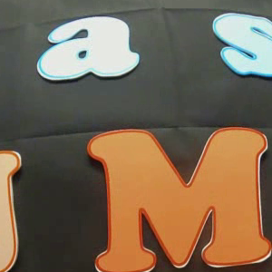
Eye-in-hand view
1. What's the z-distance of the spot at (239, 270) from the camera, in mm?
The camera is 511 millimetres from the spot at (239, 270).
2. Along the viewing direction, how far away is the spot at (195, 208), in mm?
Somewhere near 544 millimetres.
3. Depth to the spot at (144, 117), please. Answer in mm.
It's roughly 603 millimetres from the lens.
4. how far between the spot at (195, 208) and the spot at (253, 31)
Answer in mm.
I get 530 millimetres.
5. Find the real distance, not the image one, between the spot at (138, 161) and the spot at (186, 199). Answer in mm.
Straight line: 128 millimetres.
6. Which is farther away in this picture, the spot at (186, 199) or the spot at (253, 31)?
The spot at (253, 31) lies farther out.
7. How far back from the lens is the spot at (138, 161), in mm?
574 millimetres or so.
